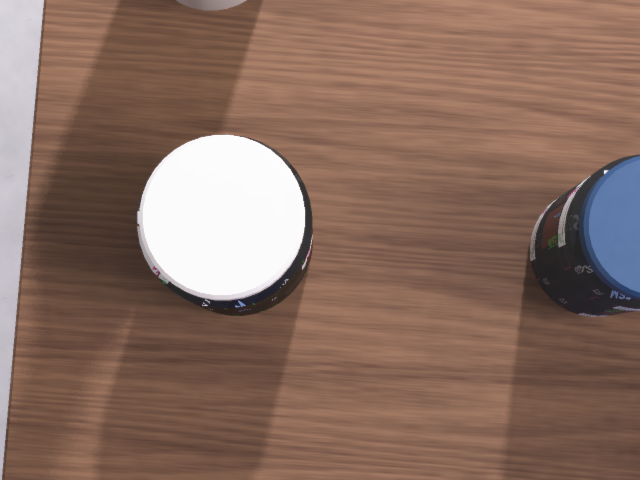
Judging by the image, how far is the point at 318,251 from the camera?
2.464 ft

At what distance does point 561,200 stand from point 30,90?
110.3cm

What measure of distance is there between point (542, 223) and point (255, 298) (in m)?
0.176

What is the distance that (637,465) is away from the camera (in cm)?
74.0

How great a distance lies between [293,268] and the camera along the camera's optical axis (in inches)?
25.15

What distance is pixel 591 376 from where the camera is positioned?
2.443 feet

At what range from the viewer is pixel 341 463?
740mm

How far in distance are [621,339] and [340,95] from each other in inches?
8.32

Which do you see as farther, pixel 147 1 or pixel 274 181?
pixel 147 1

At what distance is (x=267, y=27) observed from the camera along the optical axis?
76.3 cm

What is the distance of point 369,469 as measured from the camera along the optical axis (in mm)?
740

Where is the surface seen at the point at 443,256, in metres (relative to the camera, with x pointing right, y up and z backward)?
(0.070, -0.009, -0.751)

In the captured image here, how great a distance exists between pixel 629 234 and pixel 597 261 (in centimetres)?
1.9

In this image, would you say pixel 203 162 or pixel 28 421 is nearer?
pixel 203 162

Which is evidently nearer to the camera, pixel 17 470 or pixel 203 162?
pixel 203 162

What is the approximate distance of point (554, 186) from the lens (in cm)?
75.5

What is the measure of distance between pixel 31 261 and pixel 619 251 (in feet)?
1.096

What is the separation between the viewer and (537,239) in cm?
72.1

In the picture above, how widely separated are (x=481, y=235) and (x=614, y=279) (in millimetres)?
155

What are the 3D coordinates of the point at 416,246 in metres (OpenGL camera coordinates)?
(0.055, -0.004, -0.751)

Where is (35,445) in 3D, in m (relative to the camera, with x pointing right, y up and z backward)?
(-0.159, -0.115, -0.741)
